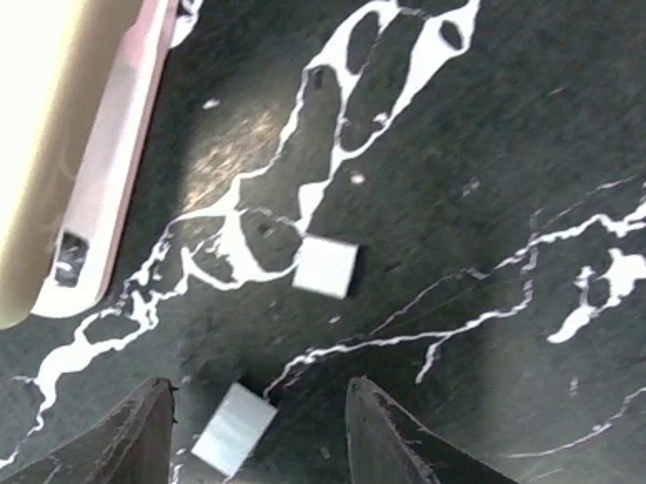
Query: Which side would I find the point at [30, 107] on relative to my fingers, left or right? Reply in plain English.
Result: Going by the photo, left.
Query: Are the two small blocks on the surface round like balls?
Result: No, they have straight edges and corners.
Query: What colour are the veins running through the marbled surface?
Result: White
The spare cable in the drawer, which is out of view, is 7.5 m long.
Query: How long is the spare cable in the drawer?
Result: The spare cable in the drawer is 7.5 m long.
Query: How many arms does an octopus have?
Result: Eight
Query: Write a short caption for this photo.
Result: A gripper hovers over a marbled surface with two small blocks on it.
